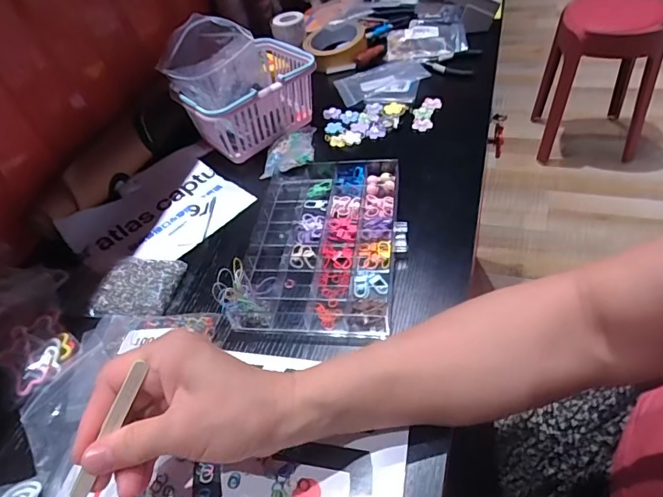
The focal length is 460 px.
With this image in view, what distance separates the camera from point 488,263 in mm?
1318

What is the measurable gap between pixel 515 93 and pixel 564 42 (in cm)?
39.7

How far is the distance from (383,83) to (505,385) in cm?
46.0

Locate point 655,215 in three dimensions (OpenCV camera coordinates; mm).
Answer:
(904, -92, 1298)

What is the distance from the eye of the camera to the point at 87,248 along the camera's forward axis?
1.616 feet

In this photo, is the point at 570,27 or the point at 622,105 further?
the point at 622,105

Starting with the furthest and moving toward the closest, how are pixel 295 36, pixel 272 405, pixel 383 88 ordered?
1. pixel 295 36
2. pixel 383 88
3. pixel 272 405

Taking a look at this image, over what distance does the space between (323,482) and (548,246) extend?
1198mm

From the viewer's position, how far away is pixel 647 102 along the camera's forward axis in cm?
143.0

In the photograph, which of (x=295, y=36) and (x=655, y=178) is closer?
(x=295, y=36)

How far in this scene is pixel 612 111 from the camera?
158.7 centimetres

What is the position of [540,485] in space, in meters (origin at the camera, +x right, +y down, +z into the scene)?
(0.249, 0.284, 0.545)

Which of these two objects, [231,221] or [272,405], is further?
[231,221]

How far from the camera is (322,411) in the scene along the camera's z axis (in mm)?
272

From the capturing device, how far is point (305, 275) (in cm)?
43.0

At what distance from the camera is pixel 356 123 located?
1.910 feet

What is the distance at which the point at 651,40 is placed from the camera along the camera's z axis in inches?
47.44

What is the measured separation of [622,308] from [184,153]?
506 mm

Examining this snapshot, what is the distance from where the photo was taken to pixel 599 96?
1625mm

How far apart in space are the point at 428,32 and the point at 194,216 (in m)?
0.433

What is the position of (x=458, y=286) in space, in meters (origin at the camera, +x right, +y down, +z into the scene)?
(0.112, 0.034, 0.405)

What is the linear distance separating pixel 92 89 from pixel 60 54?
0.184 ft

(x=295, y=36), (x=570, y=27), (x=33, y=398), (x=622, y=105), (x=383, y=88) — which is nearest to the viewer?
(x=33, y=398)
